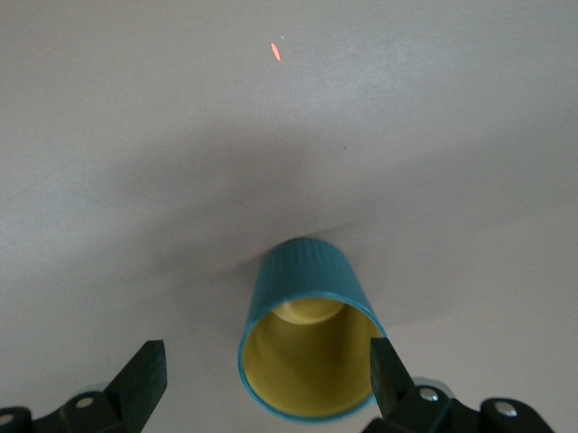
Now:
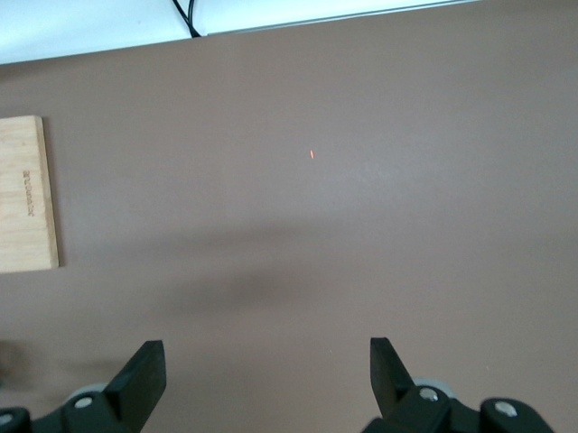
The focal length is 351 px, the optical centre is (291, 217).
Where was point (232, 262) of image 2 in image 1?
[177, 305]
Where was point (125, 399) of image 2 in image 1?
on the gripper
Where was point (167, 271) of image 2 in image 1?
[68, 344]
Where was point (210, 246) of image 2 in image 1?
[129, 288]
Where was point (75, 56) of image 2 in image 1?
out of view
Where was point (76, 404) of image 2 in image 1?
on the gripper
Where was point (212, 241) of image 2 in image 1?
[128, 278]
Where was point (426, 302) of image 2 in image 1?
[543, 295]
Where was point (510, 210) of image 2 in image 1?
out of view
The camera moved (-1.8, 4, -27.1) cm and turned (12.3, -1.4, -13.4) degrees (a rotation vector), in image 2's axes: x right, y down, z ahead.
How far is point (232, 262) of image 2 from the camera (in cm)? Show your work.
In image 1: (177, 305)
Lens distortion: small
With the camera's turn undone = (177, 305) rotated by (-12.3, 1.4, 13.4) degrees = (151, 358)
Shift in y = 358 - 262 = 96 px
Pixels from centre = 358 - 217 = 141 px
Depth = (focal length × move down - pixels from centre × move ahead) / shift = (351 × 4 - 141 × (-27.1)) / 96 = (1404 - (-3821.1)) / 96 = 5225.1 / 96 = 54.4 cm
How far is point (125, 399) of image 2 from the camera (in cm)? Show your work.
In image 1: it moves with the camera, so can't triangulate
Depth by eye ≈ 11.5 cm
